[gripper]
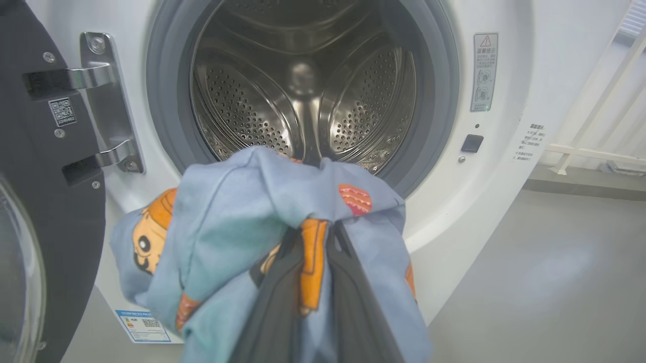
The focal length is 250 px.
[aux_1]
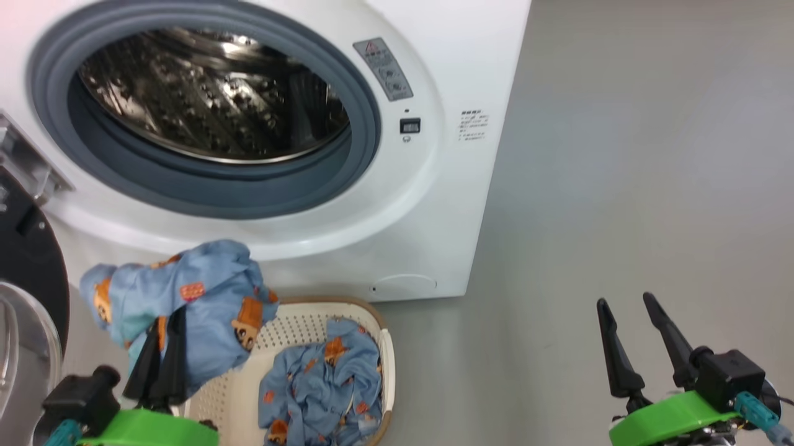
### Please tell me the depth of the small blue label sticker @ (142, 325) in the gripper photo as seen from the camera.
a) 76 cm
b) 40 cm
b) 40 cm

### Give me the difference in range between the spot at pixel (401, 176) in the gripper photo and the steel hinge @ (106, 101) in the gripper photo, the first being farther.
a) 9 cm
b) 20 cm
a) 9 cm

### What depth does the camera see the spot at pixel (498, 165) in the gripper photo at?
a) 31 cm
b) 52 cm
a) 31 cm

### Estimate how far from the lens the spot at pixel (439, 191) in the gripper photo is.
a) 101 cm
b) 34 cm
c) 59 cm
b) 34 cm

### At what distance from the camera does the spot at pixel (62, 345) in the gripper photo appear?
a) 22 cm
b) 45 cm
a) 22 cm

